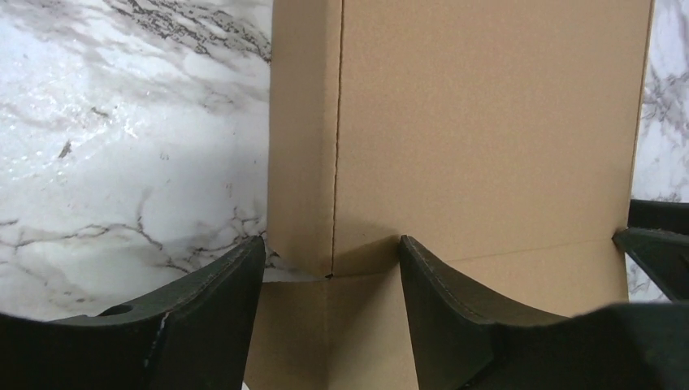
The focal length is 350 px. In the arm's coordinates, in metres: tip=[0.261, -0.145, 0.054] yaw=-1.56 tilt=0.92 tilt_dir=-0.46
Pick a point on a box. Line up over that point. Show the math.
Box: pixel (455, 103)
Going straight down, the gripper lands at: (330, 243)
Gap right in the image ≈ 0.058 m
Gap up in the image ≈ 0.061 m
Image right, in the arm's axes = (cos(yaw), sin(yaw)) = (cos(-1.56), sin(-1.56)) = (0.011, -1.000)
Image up, in the arm's axes = (-sin(yaw), cos(yaw)) = (1.000, 0.011)
Move = gap right * image right + gap up * image up = 0.058 * (0.011, -1.000) + 0.061 * (1.000, 0.011) = (0.062, -0.057) m
Goal = tip + move = (0.261, -0.145) + (0.062, -0.057) = (0.323, -0.202) m
Distance to move = sqrt(0.062^2 + (-0.057)^2) = 0.084 m
Lined up before the move (within 0.02 m)? 0.084 >= 0.02, so no
